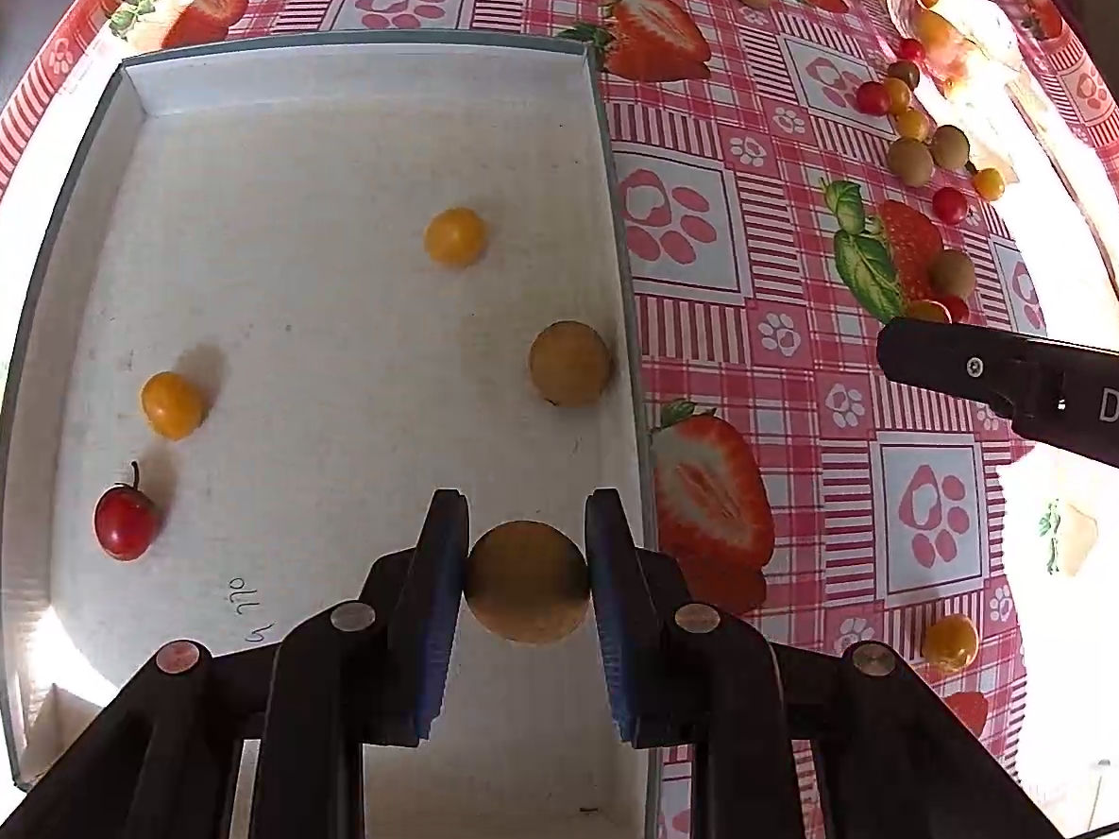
Q1. The kiwi seen at <570, 357> — how wide is it in reality in cm?
A1. 2.6 cm

Q2. Compare the depth of the white shallow box and the red cherry tomato seen at <948, 204>; which is closer to the camera?
A2. the white shallow box

Q3. Estimate how far from the lens the kiwi seen at <570, 357> is. Measure in cm.
A3. 18.0 cm

